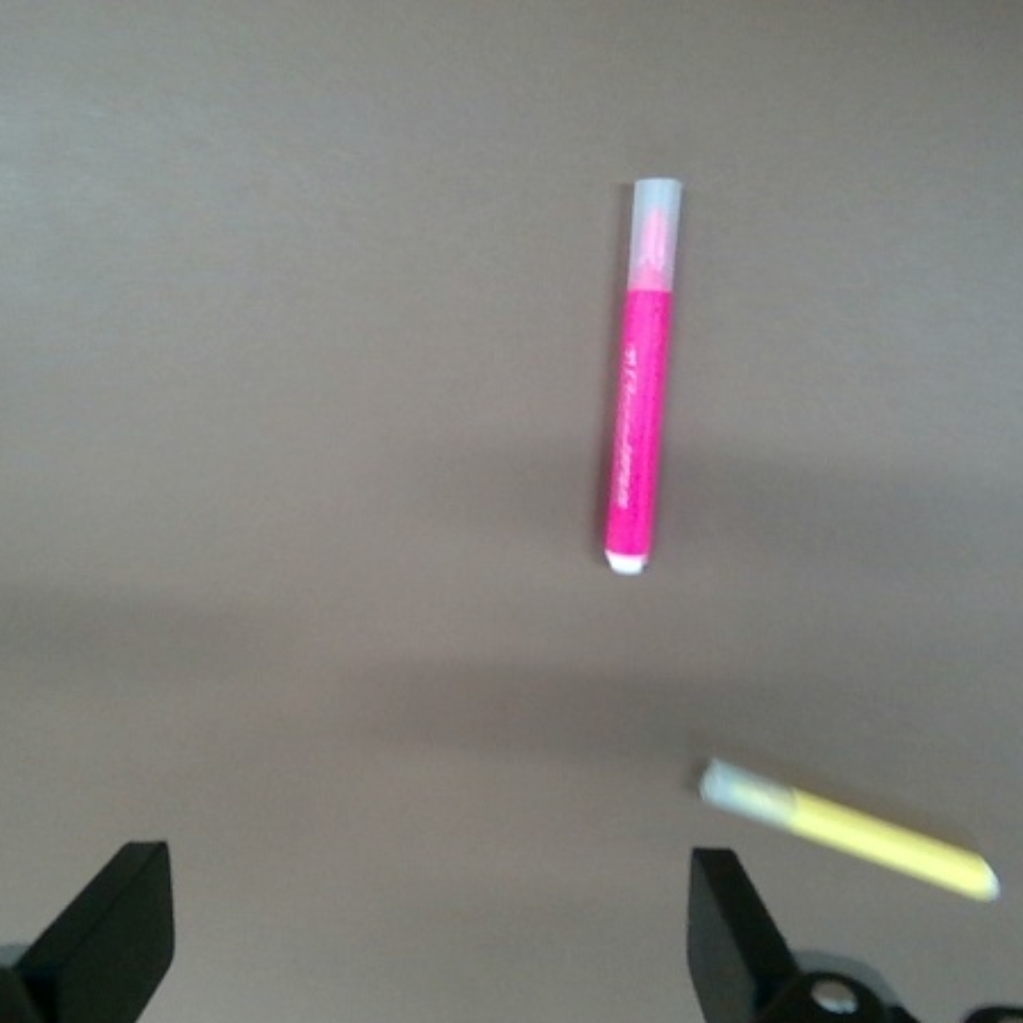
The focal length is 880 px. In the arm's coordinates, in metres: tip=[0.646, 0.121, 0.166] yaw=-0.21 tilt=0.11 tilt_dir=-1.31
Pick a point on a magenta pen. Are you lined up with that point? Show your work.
Magenta pen: at (639, 376)
Going straight down, the gripper lands at: (441, 615)
Gap right in the image: about 0.070 m
Gap up in the image: about 0.085 m
Image right, in the arm's axes = (cos(yaw), sin(yaw)) = (cos(-0.21), sin(-0.21)) = (0.978, -0.208)
Image up, in the arm's axes = (-sin(yaw), cos(yaw)) = (0.208, 0.978)
Move = gap right * image right + gap up * image up = 0.070 * (0.978, -0.208) + 0.085 * (0.208, 0.978) = (0.086, 0.069) m
Target = tip + move = (0.646, 0.121) + (0.086, 0.069) = (0.732, 0.190) m
Length of the move = sqrt(0.086^2 + 0.069^2) = 0.110 m
Lined up (within 0.02 m)? 0.110 >= 0.02, so no
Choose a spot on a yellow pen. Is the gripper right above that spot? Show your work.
Yellow pen: at (853, 830)
Going straight down, the gripper lands at: (441, 615)
Gap right in the image: about 0.160 m
Gap up in the image: about -0.092 m
Image right, in the arm's axes = (cos(yaw), sin(yaw)) = (cos(-0.21), sin(-0.21)) = (0.978, -0.208)
Image up, in the arm's axes = (-sin(yaw), cos(yaw)) = (0.208, 0.978)
Move = gap right * image right + gap up * image up = 0.160 * (0.978, -0.208) + (-0.092) * (0.208, 0.978) = (0.137, -0.123) m
Target = tip + move = (0.646, 0.121) + (0.137, -0.123) = (0.783, -0.002) m
Length of the move = sqrt(0.137^2 + (-0.123)^2) = 0.184 m
Lined up (within 0.02 m)? 0.184 >= 0.02, so no
